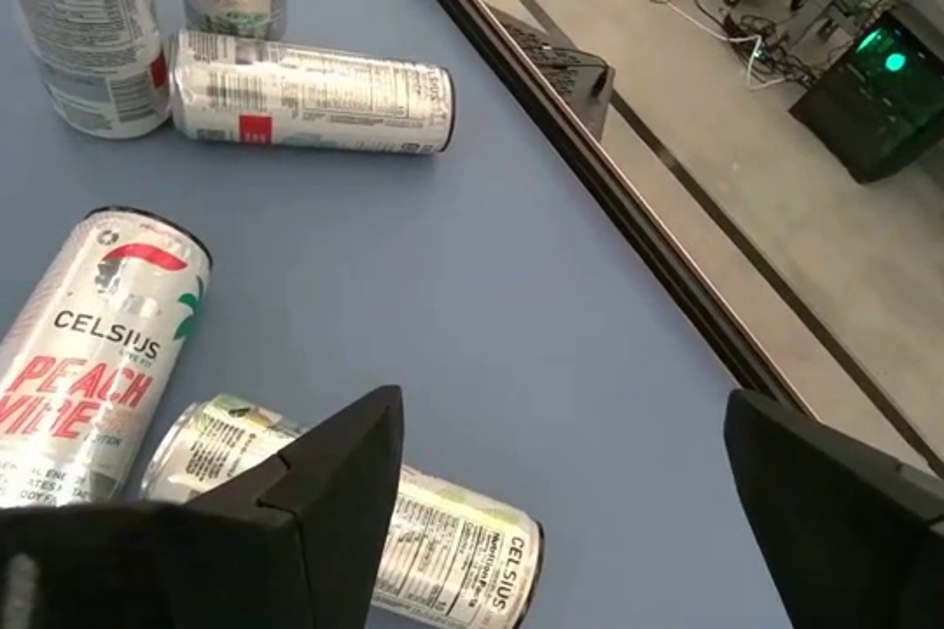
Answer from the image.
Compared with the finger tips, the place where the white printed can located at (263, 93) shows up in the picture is higher.
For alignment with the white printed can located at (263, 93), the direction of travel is left.
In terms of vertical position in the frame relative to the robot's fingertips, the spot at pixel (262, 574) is further down.
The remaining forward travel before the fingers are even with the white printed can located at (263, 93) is 236 millimeters.
